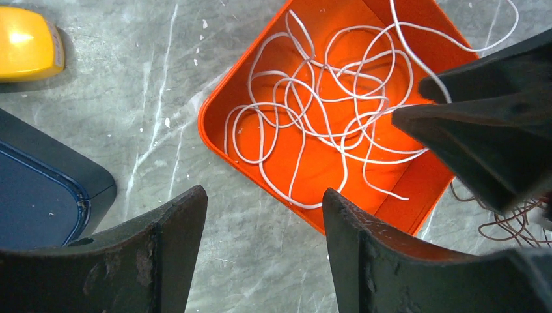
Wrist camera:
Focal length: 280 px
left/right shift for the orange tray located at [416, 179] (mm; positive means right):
135
